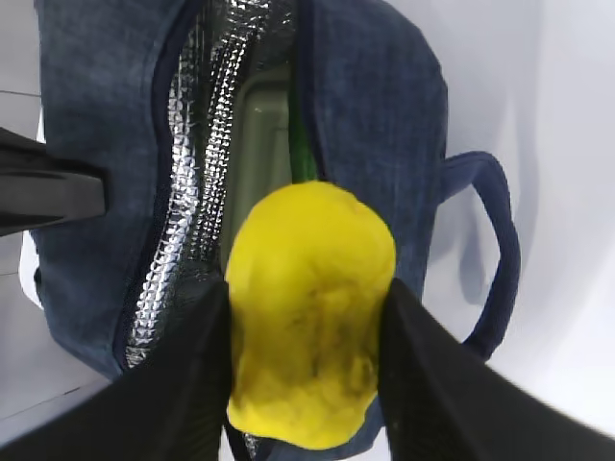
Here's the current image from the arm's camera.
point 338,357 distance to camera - 11 centimeters
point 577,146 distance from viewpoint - 26 centimeters
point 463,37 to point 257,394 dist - 26 centimeters
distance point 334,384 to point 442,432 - 4 centimeters
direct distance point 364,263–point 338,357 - 2 centimeters
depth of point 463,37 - 29 centimeters
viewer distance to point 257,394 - 11 centimeters
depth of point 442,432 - 7 centimeters
